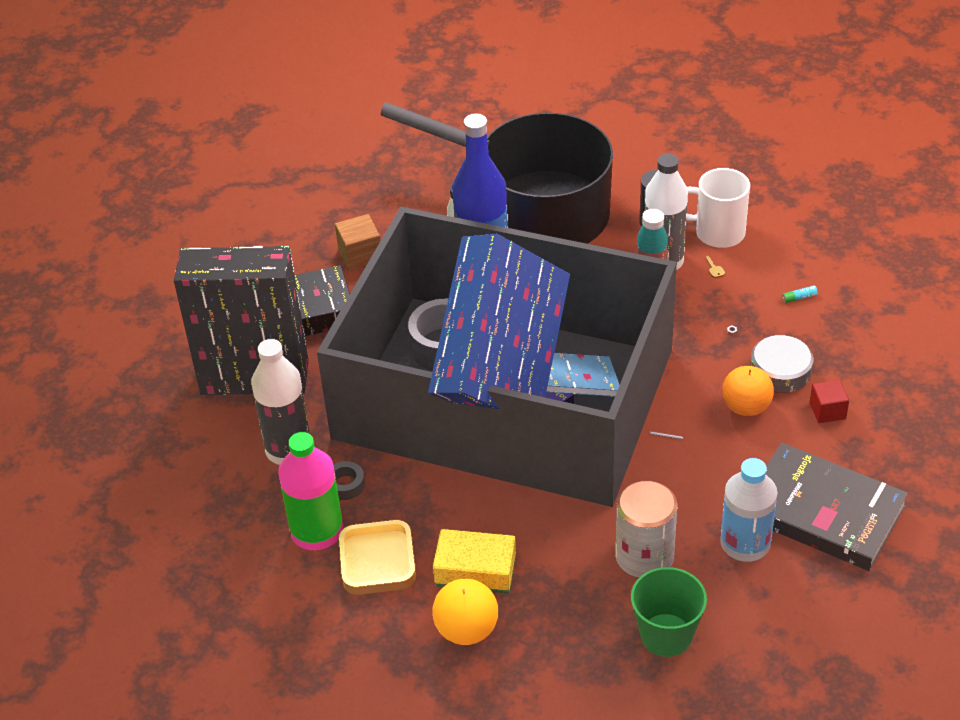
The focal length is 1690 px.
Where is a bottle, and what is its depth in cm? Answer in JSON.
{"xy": [278, 400], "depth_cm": 219.1}
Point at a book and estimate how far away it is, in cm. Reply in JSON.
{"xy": [832, 506], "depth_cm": 216.0}
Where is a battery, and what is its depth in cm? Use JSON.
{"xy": [799, 294], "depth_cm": 245.3}
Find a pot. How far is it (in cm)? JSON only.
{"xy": [543, 169], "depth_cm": 268.2}
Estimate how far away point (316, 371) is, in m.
2.403
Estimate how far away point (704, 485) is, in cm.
222.7
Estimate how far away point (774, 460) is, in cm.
221.7
